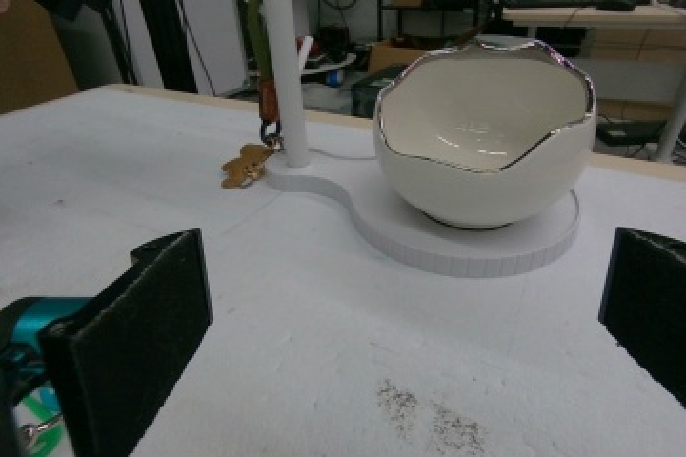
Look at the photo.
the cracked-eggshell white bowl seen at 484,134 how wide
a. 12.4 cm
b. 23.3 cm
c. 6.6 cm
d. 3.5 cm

a. 12.4 cm

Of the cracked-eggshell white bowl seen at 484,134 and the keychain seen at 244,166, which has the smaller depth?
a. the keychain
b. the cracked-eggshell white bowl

b. the cracked-eggshell white bowl

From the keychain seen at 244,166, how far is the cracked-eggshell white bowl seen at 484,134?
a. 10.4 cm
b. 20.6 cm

b. 20.6 cm

